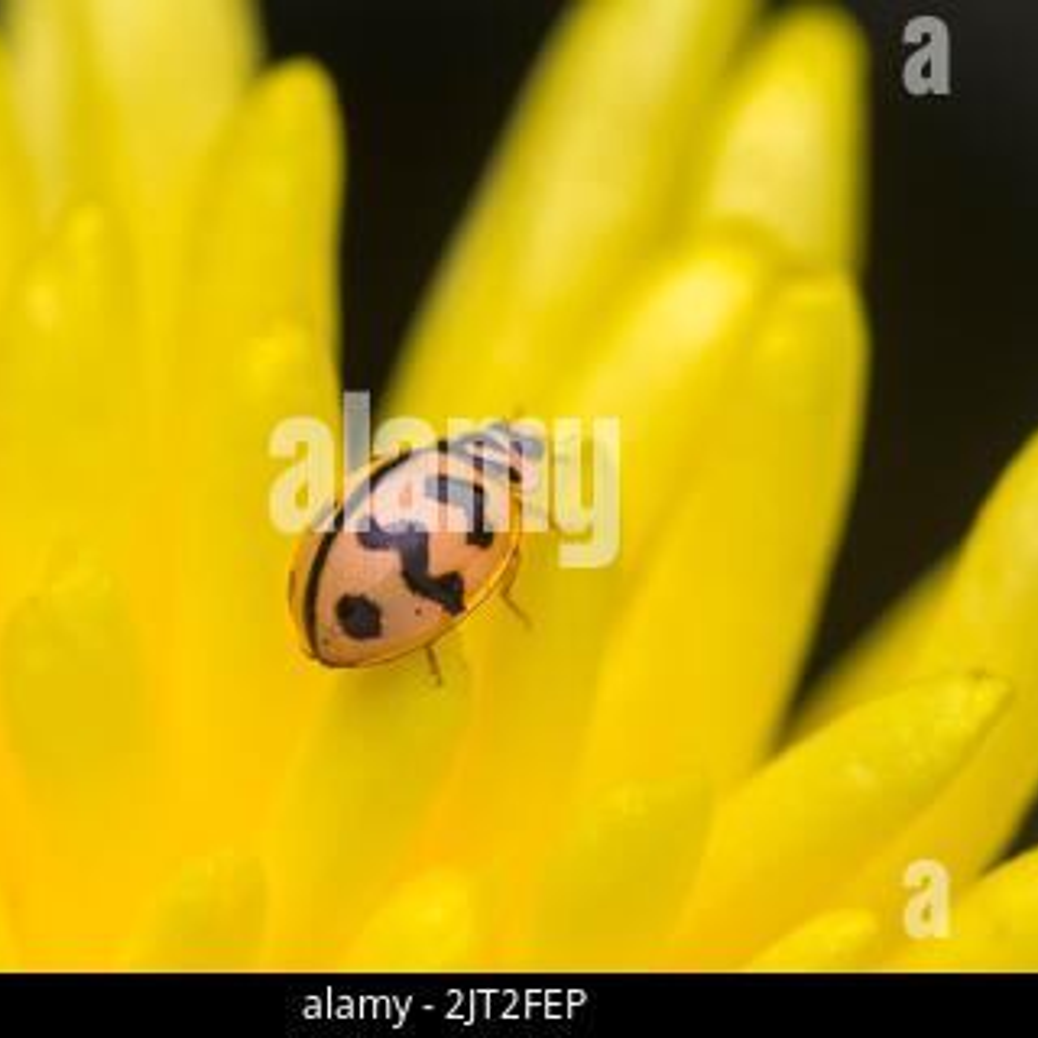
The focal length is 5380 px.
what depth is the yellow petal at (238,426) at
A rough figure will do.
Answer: The camera is 9 cm from the yellow petal at (238,426).
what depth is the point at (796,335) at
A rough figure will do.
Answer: The camera is 9 cm from the point at (796,335).
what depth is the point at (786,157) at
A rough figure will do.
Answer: The camera is 10 cm from the point at (786,157).
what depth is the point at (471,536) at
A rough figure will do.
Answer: The camera is 9 cm from the point at (471,536).
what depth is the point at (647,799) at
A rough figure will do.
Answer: The camera is 9 cm from the point at (647,799).
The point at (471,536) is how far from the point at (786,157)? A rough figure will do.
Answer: It comes to 2 cm.
